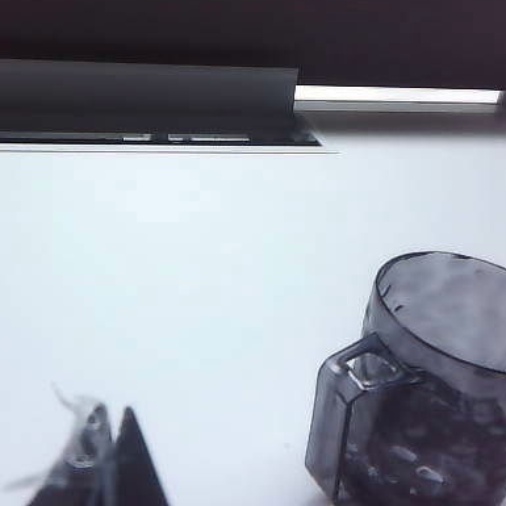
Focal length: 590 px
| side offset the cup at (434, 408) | right 10.4 centimetres |
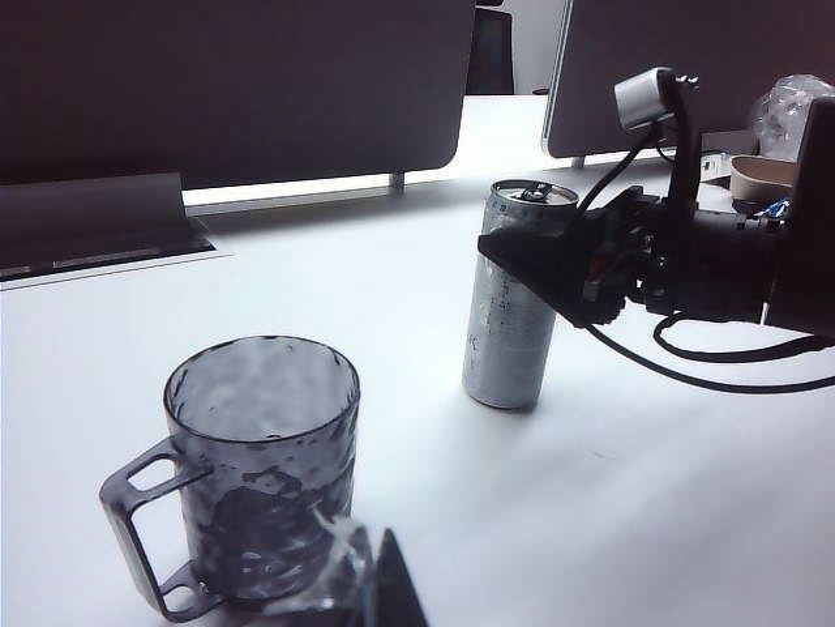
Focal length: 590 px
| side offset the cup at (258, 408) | left 7.4 centimetres |
